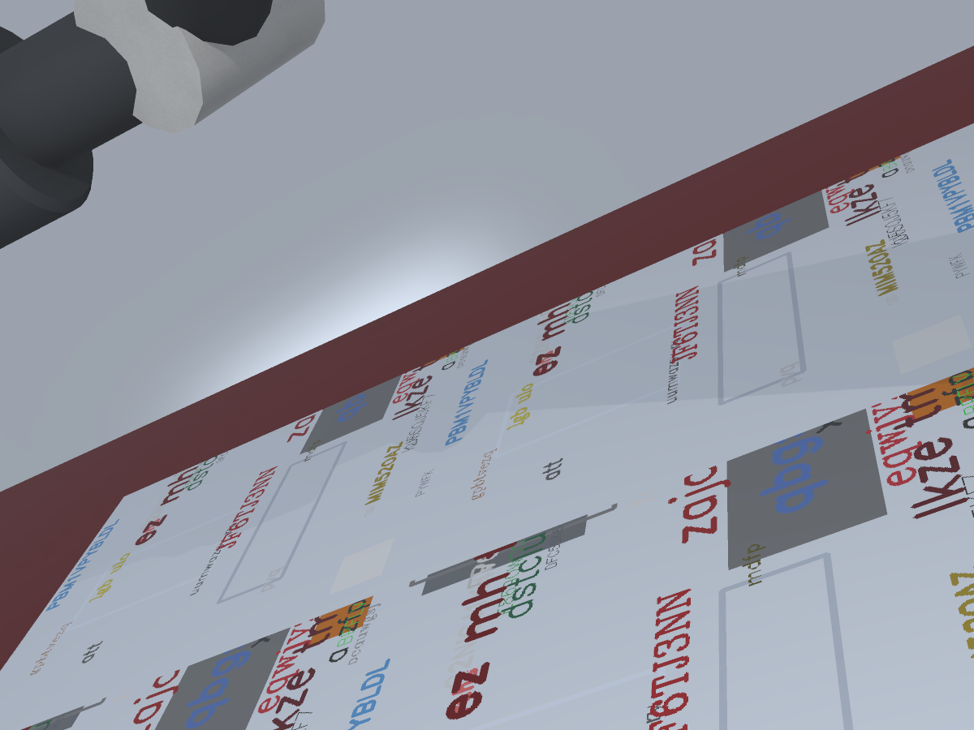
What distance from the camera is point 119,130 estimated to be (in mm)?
445

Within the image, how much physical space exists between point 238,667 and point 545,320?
14.63 inches

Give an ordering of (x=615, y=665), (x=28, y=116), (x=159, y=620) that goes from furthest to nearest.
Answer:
(x=159, y=620) > (x=615, y=665) > (x=28, y=116)

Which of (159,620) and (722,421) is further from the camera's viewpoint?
(159,620)

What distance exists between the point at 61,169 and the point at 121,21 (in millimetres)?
68

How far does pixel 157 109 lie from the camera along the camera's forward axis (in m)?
0.427

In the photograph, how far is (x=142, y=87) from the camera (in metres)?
0.425

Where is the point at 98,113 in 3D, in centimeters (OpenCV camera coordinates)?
(-12.1, -7.8, 43.3)

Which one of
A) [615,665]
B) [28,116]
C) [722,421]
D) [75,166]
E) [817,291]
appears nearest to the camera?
[28,116]

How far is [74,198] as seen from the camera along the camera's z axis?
1.506ft

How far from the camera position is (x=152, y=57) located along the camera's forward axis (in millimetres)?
413

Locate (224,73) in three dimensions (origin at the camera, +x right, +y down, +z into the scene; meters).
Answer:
(-0.078, -0.087, 0.414)

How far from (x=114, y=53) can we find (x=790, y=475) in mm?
399

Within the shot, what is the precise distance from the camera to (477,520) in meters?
0.815

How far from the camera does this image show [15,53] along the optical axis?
17.17 inches

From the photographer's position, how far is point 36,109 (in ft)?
1.418

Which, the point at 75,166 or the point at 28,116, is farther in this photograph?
the point at 75,166

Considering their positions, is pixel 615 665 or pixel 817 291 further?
pixel 817 291

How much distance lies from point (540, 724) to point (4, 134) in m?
0.337

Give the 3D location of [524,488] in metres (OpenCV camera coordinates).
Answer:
(0.022, 0.073, 0.819)

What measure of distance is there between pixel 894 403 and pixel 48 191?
42.9 centimetres

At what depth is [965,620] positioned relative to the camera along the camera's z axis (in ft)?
1.735

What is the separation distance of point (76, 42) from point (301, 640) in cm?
45.2
